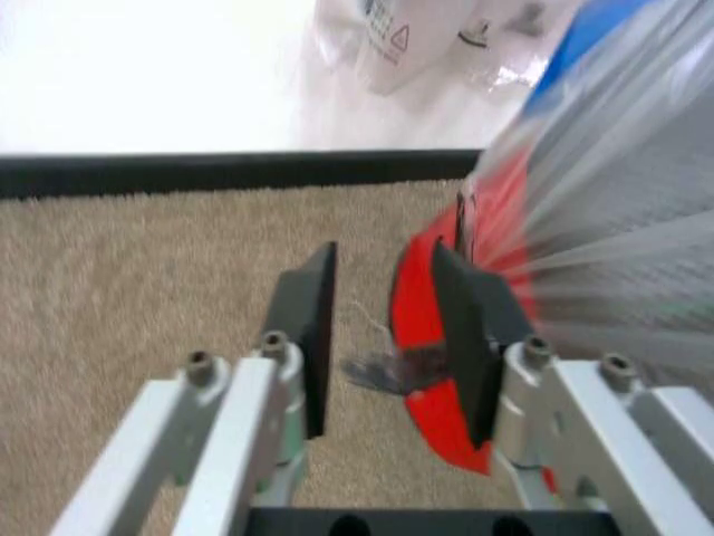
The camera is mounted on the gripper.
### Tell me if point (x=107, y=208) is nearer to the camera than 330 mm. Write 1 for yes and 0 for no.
0

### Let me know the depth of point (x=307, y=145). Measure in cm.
Approximately 47.8 cm

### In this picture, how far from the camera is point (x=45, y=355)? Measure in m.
Approximately 0.361 m

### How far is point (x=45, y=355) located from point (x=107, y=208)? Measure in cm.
Approximately 14.2 cm

